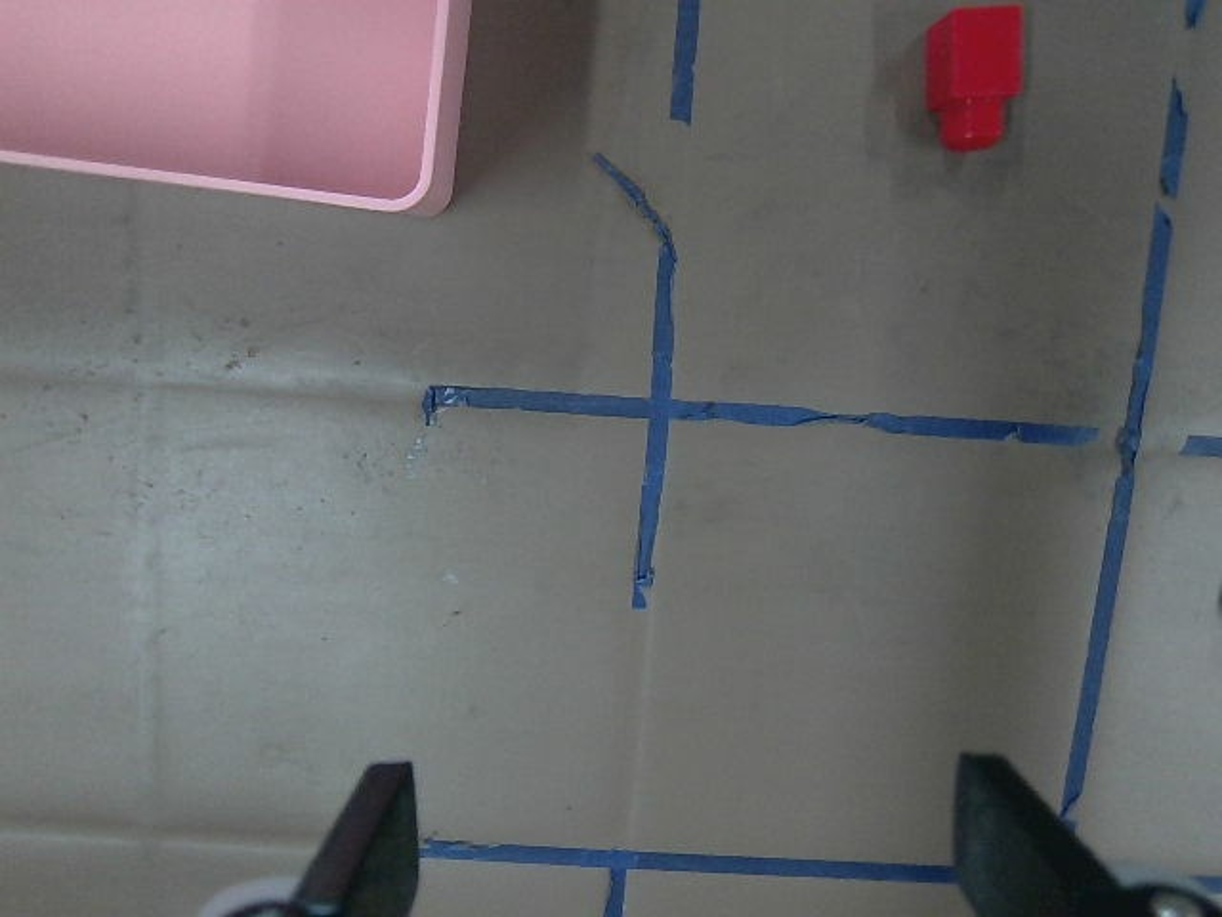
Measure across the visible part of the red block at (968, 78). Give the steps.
Physical size ≈ 4.1 cm
Endpoints: (927, 78), (1024, 78)
Size in the image = 1024 - 927 = 97 px
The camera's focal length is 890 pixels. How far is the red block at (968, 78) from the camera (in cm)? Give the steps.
Depth = focal length × physical size / size in the image = 890 × 4.1 / 97 = 37.6 cm
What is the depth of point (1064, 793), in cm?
47.4
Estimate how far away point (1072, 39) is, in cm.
41.5
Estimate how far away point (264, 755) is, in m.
0.459
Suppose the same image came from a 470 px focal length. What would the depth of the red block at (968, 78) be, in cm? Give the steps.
Depth = focal length × physical size / size in the image = 470 × 4.1 / 97 = 19.9 cm
